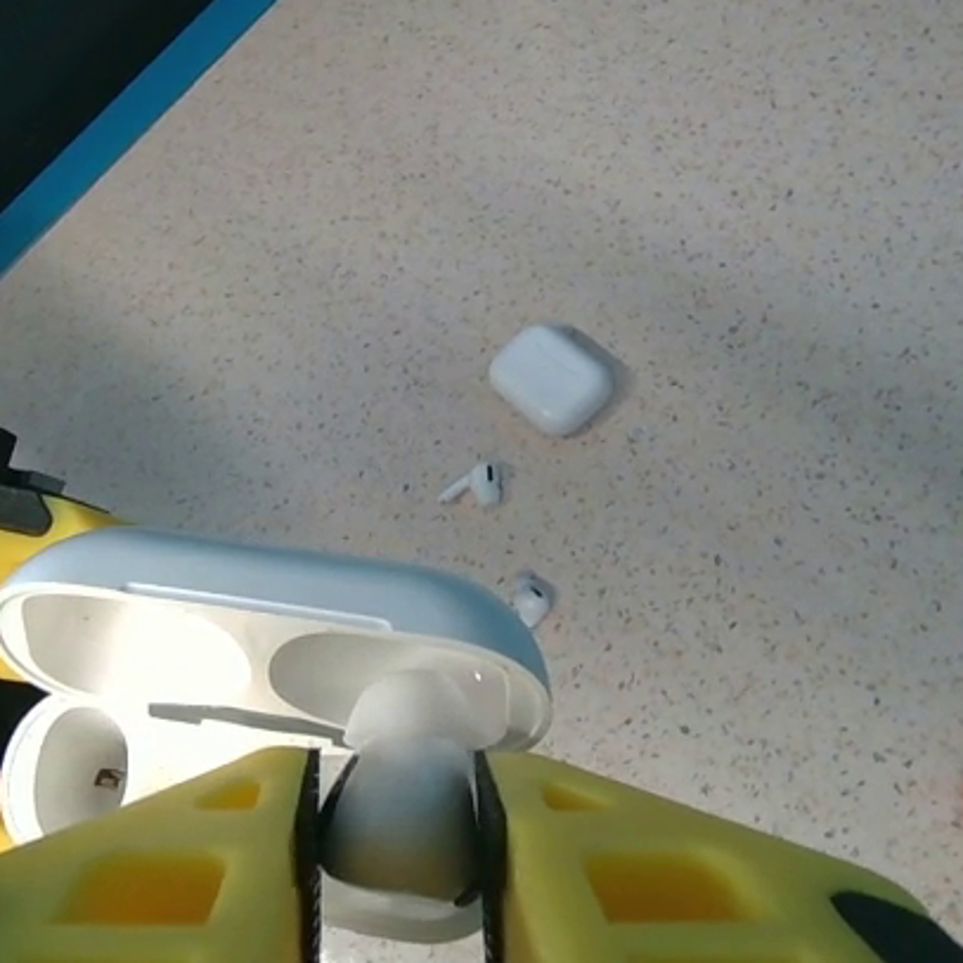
What is the projected distance from the fingertips to the closed white case at (554,379) along the approach direction in mm? Format: JSON
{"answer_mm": 353}
How far in front of the end effector tip, along its axis, is the charging case at (218,644) in mm? Format: JSON
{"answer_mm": 9}
Say the depth of the white earbud at (403,834). Measure in mm. Format: JSON
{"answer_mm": 82}
which direction should the robot hand go, and how much, to face the charging case at (218,644) straight on
Measure in mm. Format: JSON Use signs: + is right and up.
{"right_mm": -19, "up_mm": 12}
how much do we shift the wrist sideways to center the fingers on the closed white case at (554,379)
Measure in mm. Format: JSON Use signs: + is right.
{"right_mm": 79}
